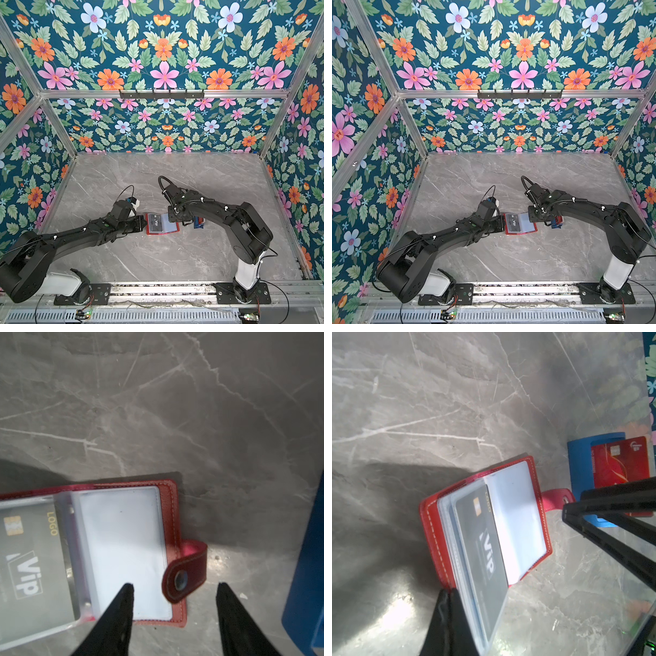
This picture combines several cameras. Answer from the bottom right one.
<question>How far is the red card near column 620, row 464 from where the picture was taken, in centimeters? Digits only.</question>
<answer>25.6</answer>
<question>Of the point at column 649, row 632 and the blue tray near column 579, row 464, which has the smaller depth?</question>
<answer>blue tray near column 579, row 464</answer>
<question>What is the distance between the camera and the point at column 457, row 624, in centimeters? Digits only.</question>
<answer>6.9</answer>
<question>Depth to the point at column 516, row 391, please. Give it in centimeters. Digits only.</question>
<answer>19.9</answer>
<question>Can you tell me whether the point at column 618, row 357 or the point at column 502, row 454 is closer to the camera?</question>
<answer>point at column 502, row 454</answer>
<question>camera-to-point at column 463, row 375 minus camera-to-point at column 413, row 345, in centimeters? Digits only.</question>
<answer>3.0</answer>
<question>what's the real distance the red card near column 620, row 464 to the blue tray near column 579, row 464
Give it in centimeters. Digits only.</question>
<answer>4.3</answer>
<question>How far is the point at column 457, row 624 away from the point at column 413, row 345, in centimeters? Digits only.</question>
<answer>16.4</answer>
